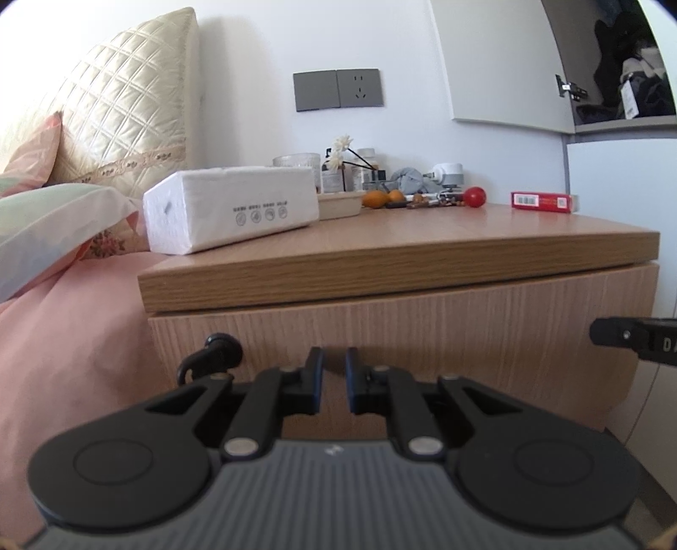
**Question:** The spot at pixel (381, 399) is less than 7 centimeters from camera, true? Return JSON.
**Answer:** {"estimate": false}

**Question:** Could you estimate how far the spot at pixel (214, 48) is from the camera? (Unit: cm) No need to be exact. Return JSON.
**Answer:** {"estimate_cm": 49}

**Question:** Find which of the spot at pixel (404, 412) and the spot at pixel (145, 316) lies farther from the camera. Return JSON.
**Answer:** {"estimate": "spot at pixel (145, 316)"}

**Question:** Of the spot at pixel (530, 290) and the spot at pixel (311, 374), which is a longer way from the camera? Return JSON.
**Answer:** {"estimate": "spot at pixel (530, 290)"}

